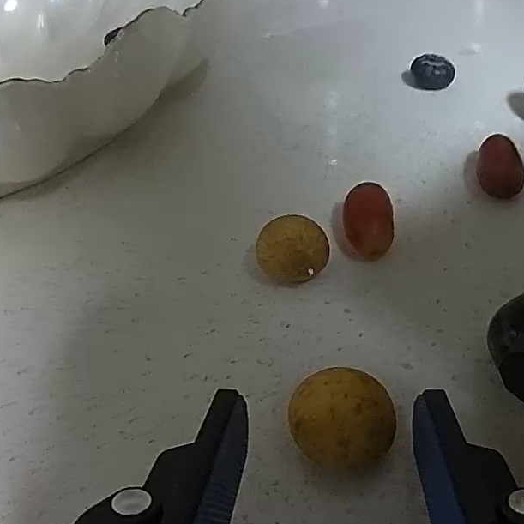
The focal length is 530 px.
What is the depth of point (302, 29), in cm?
31.8
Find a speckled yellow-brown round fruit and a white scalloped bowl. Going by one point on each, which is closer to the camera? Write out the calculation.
Speckled yellow-brown round fruit: pixel (339, 407), depth ~ 12.2 cm
White scalloped bowl: pixel (63, 90), depth ~ 16.8 cm
Comparison: 12.2 < 16.8
Closer to the camera: speckled yellow-brown round fruit
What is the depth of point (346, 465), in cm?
12.2
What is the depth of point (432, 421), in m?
0.104
